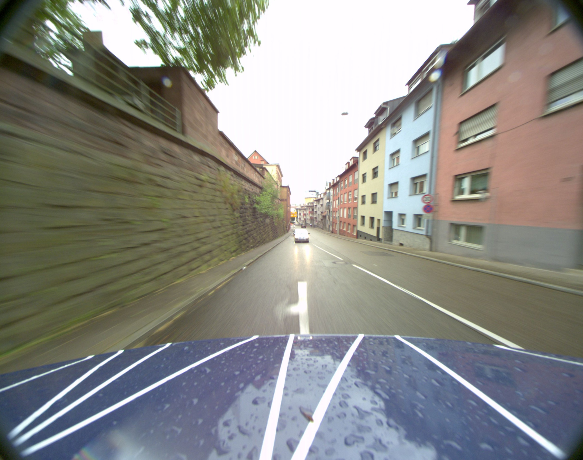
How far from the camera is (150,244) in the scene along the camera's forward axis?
492 centimetres

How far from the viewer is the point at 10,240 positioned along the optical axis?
260 cm

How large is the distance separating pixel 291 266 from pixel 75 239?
6.63 meters

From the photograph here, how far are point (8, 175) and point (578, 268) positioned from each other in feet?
43.9

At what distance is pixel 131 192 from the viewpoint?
4.73m

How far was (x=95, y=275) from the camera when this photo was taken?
11.6ft

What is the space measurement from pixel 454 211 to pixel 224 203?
40.9ft

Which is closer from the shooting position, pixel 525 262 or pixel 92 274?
pixel 92 274

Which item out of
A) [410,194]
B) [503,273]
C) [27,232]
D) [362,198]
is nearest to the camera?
[27,232]

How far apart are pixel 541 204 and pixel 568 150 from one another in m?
1.78

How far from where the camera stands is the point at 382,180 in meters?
20.9

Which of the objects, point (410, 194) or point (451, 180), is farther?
point (410, 194)

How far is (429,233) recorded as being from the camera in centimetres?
1330

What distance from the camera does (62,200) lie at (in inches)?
129

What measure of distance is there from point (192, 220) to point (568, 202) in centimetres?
1225

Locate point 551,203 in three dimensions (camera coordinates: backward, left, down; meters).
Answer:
(-6.93, -8.76, -0.98)

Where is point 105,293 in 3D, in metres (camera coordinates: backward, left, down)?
(-3.66, 3.35, 1.09)

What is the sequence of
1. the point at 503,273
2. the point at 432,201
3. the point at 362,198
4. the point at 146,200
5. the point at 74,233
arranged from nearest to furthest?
the point at 74,233, the point at 146,200, the point at 503,273, the point at 432,201, the point at 362,198

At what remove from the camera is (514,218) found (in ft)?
26.7

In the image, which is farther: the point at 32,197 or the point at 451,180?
the point at 451,180

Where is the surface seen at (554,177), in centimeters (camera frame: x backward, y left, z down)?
(-687, -878, -185)

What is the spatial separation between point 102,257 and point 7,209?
4.44 ft

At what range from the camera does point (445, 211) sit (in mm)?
11971
